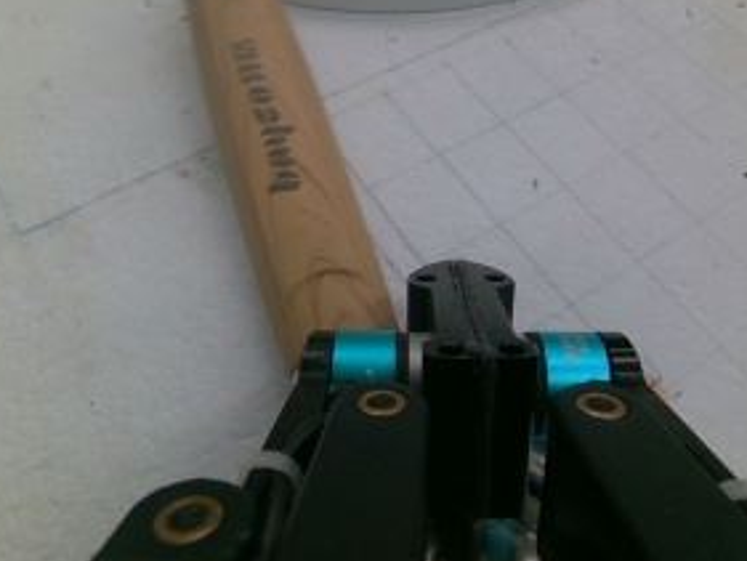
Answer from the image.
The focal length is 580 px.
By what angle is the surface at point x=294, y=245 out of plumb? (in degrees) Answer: 79
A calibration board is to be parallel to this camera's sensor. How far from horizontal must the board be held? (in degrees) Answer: 29
